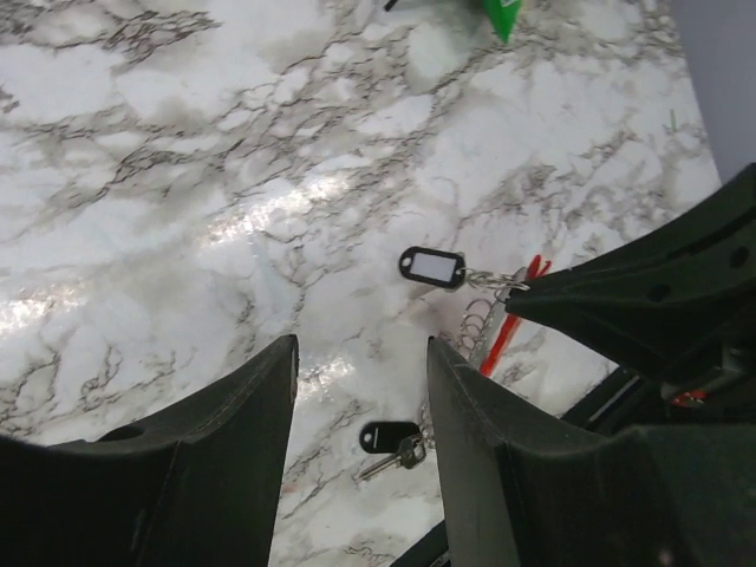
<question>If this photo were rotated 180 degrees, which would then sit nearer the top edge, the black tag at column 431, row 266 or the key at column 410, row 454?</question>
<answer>the key</answer>
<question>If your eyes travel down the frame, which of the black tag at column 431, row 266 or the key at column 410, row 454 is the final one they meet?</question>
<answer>the key</answer>
